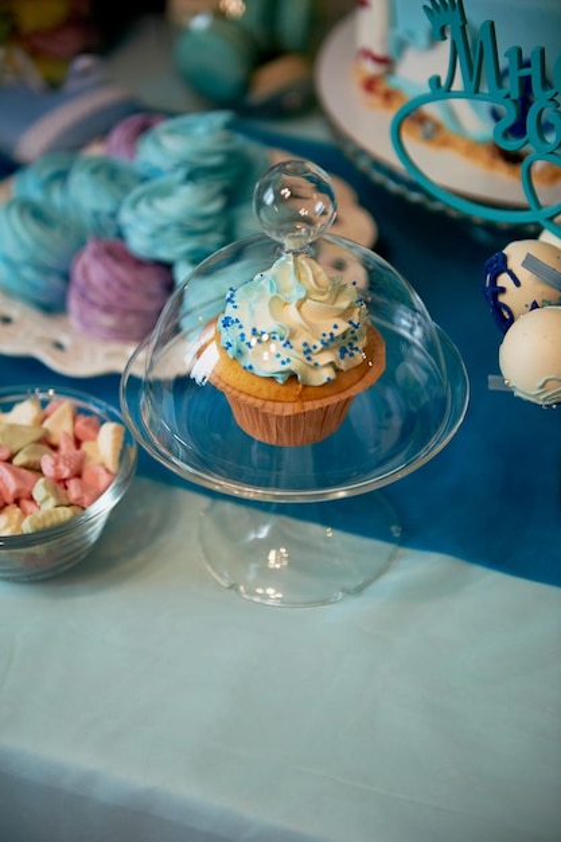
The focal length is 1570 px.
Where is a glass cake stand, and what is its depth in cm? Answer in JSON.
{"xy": [299, 476], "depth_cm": 69.8}
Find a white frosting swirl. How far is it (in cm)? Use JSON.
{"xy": [295, 323], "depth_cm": 66.7}
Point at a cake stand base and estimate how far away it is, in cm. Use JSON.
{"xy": [296, 549], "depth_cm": 73.9}
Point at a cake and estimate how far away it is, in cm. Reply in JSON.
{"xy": [293, 353], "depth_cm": 66.4}
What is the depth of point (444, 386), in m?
0.721
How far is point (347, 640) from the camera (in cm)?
69.7
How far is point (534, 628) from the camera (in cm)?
70.1
